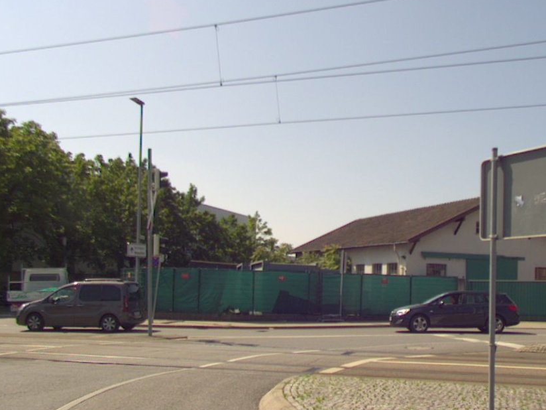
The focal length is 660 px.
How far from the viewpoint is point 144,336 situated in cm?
2307

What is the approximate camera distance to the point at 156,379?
1118cm

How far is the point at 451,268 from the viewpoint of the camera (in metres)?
40.7

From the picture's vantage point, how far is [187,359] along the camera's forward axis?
567 inches

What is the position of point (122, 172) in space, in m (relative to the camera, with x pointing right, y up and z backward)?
(-11.55, 2.40, -52.68)

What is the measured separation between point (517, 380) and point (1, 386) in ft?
28.5

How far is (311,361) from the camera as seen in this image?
14261 millimetres

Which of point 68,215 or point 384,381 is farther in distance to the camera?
point 68,215

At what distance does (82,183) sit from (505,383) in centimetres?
3797

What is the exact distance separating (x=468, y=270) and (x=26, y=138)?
27.9 m

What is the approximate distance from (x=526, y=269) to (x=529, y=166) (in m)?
38.8

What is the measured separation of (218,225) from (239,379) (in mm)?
62242

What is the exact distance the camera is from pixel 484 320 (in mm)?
22460

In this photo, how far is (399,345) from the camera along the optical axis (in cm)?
1884

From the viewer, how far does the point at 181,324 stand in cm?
2789

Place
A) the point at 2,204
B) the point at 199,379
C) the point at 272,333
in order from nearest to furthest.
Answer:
the point at 199,379 → the point at 272,333 → the point at 2,204

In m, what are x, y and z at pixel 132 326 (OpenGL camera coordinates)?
(-4.78, -4.03, -22.65)

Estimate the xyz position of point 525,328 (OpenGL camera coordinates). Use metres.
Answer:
(8.89, -4.19, -22.48)

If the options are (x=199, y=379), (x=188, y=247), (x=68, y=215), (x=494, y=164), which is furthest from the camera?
(x=188, y=247)

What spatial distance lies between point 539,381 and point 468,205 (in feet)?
112

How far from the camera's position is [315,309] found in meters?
28.5

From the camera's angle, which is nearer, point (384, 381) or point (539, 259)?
point (384, 381)

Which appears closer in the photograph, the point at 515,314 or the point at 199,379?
the point at 199,379
